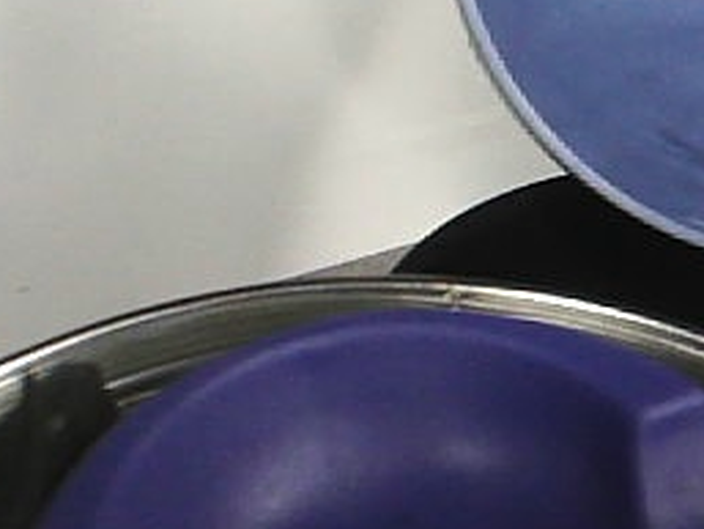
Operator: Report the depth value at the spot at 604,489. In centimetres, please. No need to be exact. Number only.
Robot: 10
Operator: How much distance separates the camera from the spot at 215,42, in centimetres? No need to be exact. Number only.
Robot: 47
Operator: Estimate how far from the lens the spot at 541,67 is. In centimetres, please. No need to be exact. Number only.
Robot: 28
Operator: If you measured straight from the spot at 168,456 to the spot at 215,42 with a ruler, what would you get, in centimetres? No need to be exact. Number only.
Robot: 38
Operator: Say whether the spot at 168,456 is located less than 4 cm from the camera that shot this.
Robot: No.
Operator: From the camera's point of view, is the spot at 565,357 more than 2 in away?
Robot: Yes.
